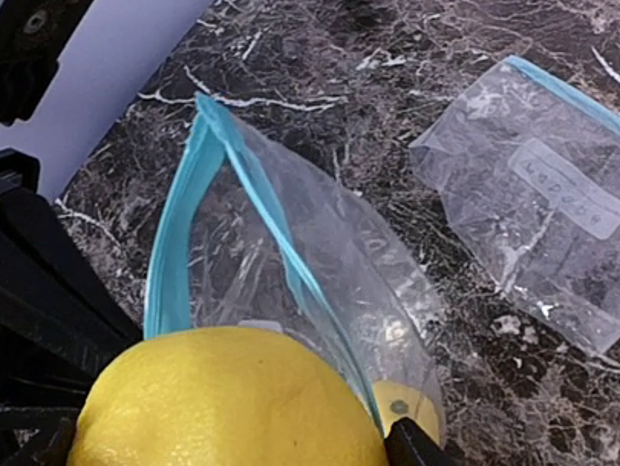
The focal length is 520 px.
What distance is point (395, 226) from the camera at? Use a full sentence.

From the viewpoint of this photo, point (395, 226) is 34.7 centimeters away.

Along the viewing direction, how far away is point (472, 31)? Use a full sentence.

The distance between the camera and point (472, 31) comes out to 38.7 centimeters.

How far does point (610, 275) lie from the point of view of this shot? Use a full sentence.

In this image, the depth of point (610, 275) is roughly 26.4 centimeters.

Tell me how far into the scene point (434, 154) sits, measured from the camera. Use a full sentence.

The range from the camera to point (434, 154) is 33.0 centimeters.

